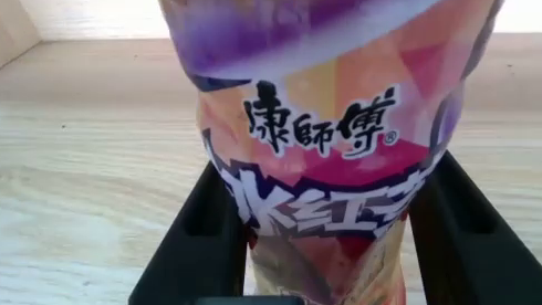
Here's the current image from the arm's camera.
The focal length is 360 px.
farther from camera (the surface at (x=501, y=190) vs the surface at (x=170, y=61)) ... The surface at (x=170, y=61).
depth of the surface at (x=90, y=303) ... 0.187 m.
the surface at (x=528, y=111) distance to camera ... 0.248 m.
